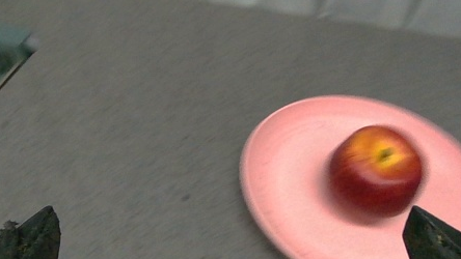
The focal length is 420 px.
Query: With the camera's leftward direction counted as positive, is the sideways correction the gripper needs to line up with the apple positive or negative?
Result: negative
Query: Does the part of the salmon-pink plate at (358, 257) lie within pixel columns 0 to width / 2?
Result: no
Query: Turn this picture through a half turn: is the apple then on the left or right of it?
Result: left
